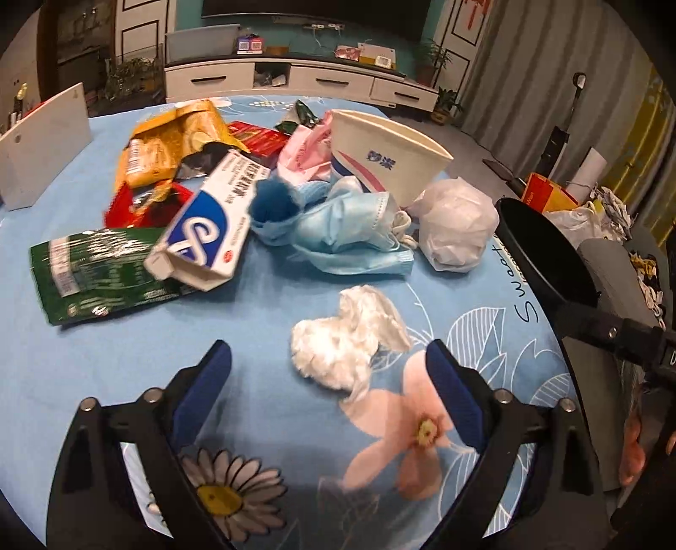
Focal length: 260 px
So how far away from us is the spot at column 167, row 89 in this picture?
Options: 112.9 centimetres | 59.3 centimetres | 31.2 centimetres | 214.7 centimetres
112.9 centimetres
So how far away from us is the spot at column 312, row 391 in this picture?
Options: 6.0 centimetres | 12.8 centimetres | 2.8 centimetres | 1.3 centimetres
12.8 centimetres
So how far away from us is the crumpled tissue seen at column 350, row 338 in this picture?
Options: 24.6 centimetres | 12.0 centimetres
12.0 centimetres
